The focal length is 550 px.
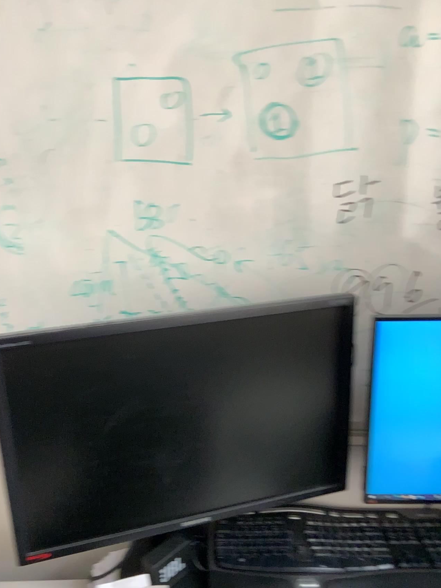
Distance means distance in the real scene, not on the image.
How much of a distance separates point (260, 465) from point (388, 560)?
31 cm

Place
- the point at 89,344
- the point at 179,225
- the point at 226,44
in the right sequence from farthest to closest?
the point at 179,225, the point at 226,44, the point at 89,344

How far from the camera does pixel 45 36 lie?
87 cm

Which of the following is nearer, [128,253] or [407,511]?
[128,253]

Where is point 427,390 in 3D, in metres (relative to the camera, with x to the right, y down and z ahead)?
(0.33, 0.15, 0.87)

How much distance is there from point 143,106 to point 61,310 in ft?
1.28

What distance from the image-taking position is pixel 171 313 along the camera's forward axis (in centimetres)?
81

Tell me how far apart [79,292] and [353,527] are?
68 centimetres

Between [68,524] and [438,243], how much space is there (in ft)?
2.50

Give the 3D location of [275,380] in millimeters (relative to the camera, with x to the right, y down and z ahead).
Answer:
(88, 139, 881)

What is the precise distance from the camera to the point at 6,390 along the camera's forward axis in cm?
74

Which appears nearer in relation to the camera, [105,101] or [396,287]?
[105,101]

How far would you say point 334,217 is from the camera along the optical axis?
0.95 metres

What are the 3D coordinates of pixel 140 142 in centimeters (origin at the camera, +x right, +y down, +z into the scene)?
(-13, -25, 91)

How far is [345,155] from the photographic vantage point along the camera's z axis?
3.01 ft

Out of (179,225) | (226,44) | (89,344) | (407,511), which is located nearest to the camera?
(89,344)

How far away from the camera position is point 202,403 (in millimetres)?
853

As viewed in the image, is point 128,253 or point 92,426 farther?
point 128,253

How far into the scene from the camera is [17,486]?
2.64 ft

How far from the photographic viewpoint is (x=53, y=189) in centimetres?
94

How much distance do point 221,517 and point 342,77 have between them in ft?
2.49

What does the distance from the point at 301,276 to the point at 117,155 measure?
1.25 ft

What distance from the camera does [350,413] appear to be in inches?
42.2
